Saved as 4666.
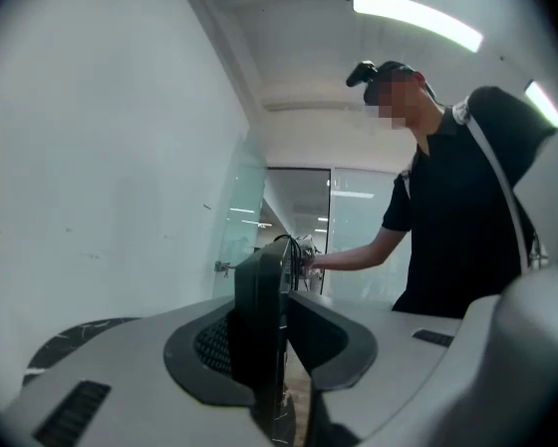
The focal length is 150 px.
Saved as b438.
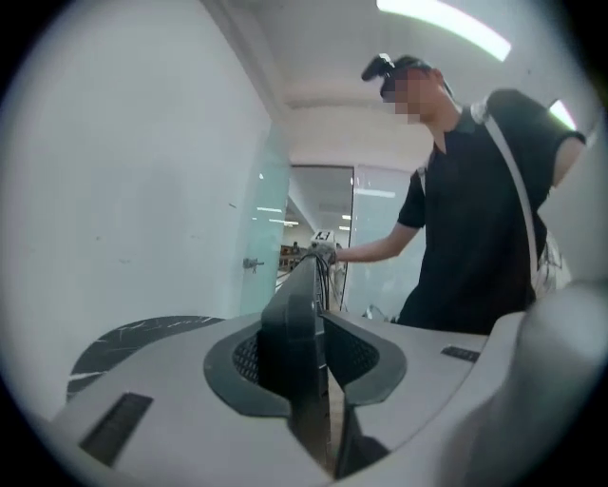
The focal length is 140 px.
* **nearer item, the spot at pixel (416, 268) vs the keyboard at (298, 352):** keyboard at (298, 352)
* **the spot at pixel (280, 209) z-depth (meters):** 1.93
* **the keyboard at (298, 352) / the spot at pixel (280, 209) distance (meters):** 1.94
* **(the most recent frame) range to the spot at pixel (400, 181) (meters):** 1.67
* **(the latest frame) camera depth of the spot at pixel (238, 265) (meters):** 1.15
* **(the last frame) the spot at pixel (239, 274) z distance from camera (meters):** 1.17
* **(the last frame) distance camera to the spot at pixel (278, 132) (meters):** 1.58
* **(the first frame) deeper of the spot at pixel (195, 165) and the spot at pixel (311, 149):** spot at pixel (311, 149)
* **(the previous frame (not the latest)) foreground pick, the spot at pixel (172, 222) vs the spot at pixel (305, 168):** spot at pixel (172, 222)
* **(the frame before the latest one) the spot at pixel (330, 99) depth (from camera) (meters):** 1.76
